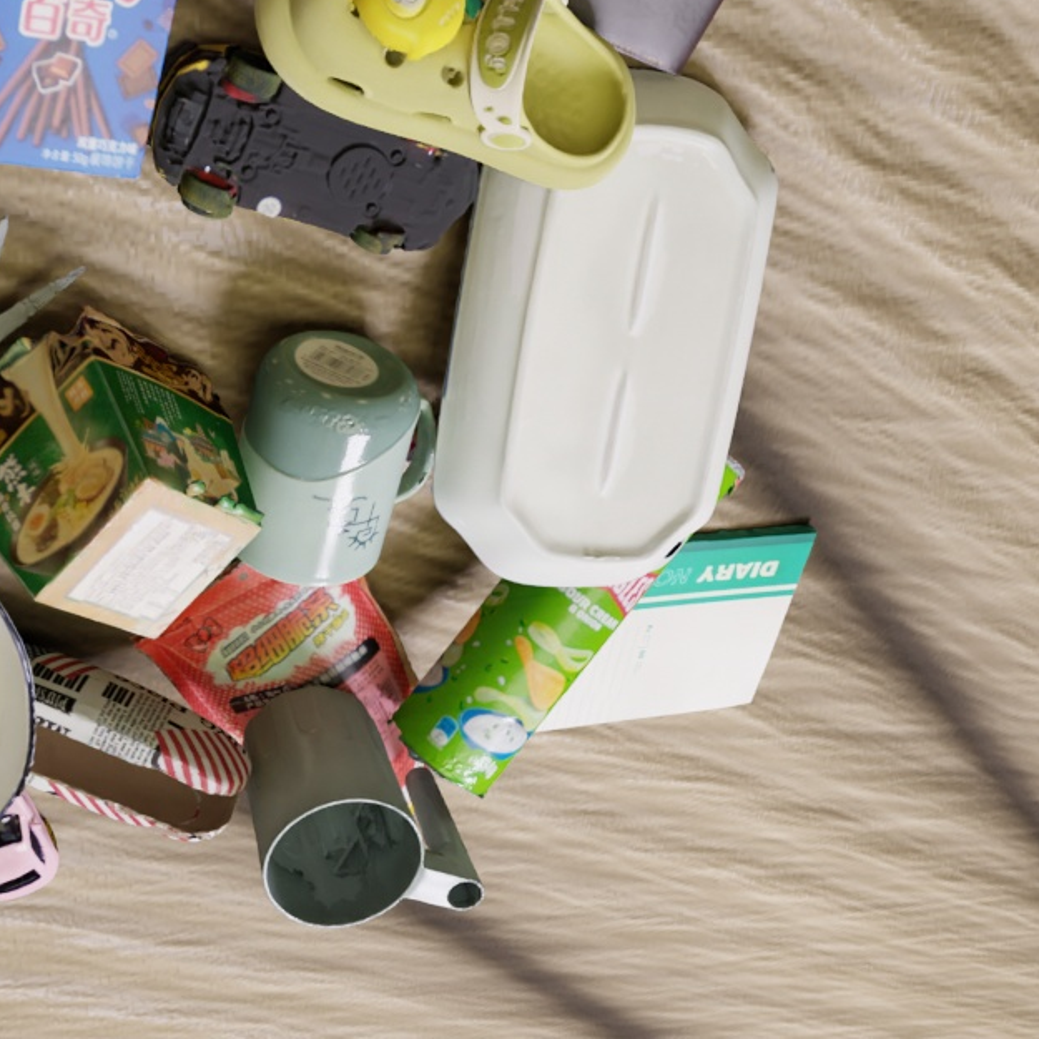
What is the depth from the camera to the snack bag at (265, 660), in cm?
87.3
